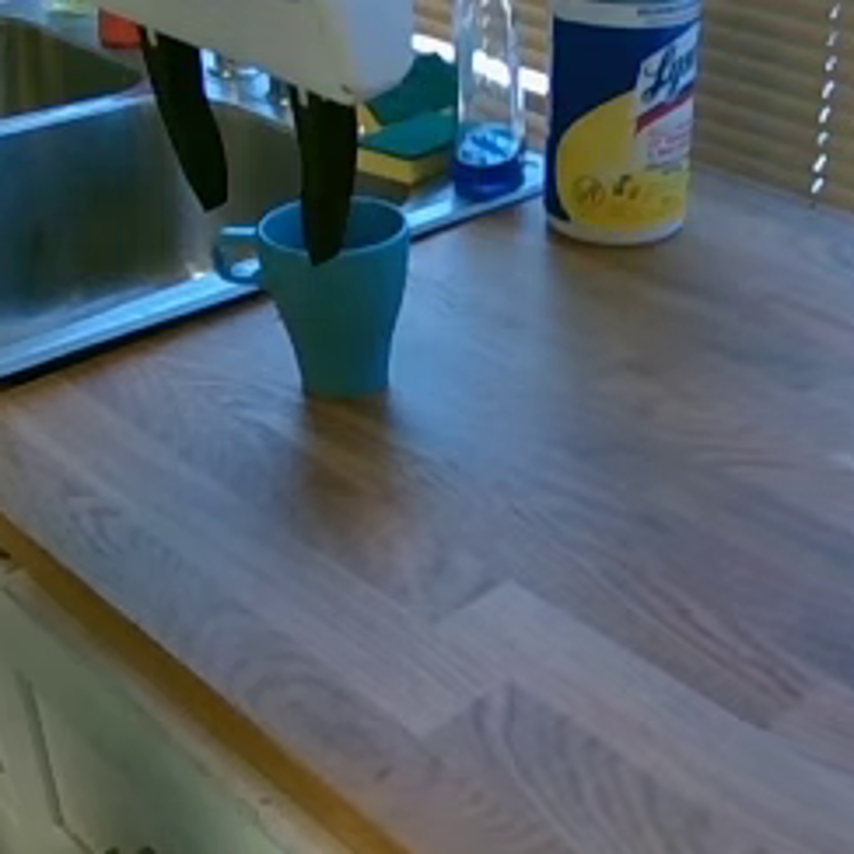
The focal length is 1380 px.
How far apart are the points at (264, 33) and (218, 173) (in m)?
0.13
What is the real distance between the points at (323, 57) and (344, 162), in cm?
7.2
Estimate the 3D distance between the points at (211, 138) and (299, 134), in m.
0.10
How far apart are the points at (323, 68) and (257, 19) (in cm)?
4.1
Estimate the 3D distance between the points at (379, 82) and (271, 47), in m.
0.06
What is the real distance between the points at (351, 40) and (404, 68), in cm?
3.2
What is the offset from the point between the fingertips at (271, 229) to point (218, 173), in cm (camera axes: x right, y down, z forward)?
-2.9, -3.0, 1.3
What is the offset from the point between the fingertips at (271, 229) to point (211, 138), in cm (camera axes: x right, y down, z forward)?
-3.0, -4.5, 0.1
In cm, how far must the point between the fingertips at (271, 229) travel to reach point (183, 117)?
6.7
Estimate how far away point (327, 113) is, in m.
0.60
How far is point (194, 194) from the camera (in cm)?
69.7
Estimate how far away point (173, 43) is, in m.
0.65
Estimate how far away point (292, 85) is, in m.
0.60
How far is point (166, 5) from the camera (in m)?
0.62
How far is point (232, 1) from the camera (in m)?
0.58
